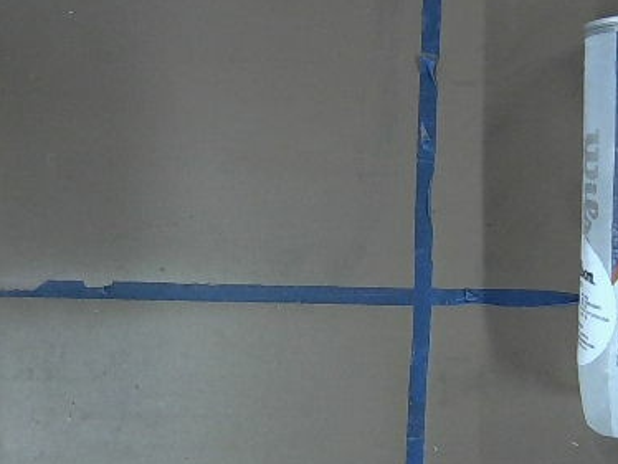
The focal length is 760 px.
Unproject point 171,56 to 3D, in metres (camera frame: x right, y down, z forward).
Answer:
(-0.074, -0.095, 0.424)

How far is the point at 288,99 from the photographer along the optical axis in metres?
0.423

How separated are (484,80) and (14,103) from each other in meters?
0.257

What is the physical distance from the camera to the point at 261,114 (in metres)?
0.425

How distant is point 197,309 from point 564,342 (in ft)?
0.696

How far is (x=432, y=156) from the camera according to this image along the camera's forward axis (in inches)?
16.65

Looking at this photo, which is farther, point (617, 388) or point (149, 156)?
point (149, 156)

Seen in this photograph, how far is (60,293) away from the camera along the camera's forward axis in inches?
17.46

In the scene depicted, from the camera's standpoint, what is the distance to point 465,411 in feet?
1.444

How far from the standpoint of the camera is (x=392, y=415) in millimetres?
443

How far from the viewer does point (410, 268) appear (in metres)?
0.431

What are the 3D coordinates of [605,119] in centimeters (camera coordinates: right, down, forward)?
(14.5, -5.5, 36.4)

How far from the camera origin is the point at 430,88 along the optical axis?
41.8 cm

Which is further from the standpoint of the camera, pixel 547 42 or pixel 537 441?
pixel 537 441

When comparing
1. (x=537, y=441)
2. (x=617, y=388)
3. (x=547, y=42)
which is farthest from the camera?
(x=537, y=441)

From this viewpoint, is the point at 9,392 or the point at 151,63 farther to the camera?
the point at 9,392

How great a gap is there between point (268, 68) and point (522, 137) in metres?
0.146

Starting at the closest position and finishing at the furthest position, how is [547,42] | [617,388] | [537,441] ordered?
[617,388], [547,42], [537,441]

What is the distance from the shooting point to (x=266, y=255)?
435 mm

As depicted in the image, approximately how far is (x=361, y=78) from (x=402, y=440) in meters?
0.210

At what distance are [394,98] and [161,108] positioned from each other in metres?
0.128

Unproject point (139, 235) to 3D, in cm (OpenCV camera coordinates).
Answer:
(-9.4, 0.2, 43.7)

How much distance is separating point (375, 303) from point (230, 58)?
158mm
